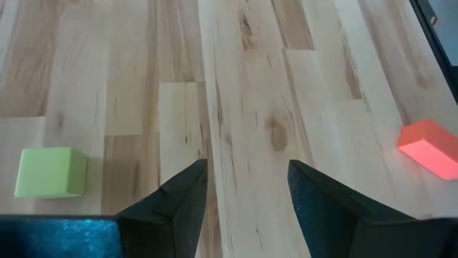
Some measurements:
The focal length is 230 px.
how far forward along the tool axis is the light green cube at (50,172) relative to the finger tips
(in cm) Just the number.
3.1

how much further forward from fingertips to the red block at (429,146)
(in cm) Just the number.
10.5

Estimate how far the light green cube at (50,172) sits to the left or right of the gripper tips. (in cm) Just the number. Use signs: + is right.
-12.5

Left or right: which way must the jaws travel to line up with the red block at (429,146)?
right

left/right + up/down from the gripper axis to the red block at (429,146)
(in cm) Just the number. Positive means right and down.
(18.0, 3.3)

